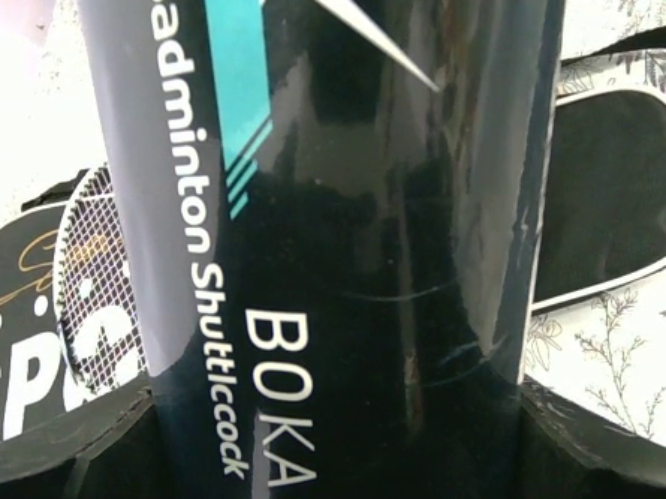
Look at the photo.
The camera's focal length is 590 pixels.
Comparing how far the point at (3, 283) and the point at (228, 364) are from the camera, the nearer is the point at (228, 364).
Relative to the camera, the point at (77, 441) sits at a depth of 8.3 cm.
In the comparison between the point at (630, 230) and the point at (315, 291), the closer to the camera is the point at (315, 291).
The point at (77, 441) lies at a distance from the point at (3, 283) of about 58.6 cm.
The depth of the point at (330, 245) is 6.4 cm.
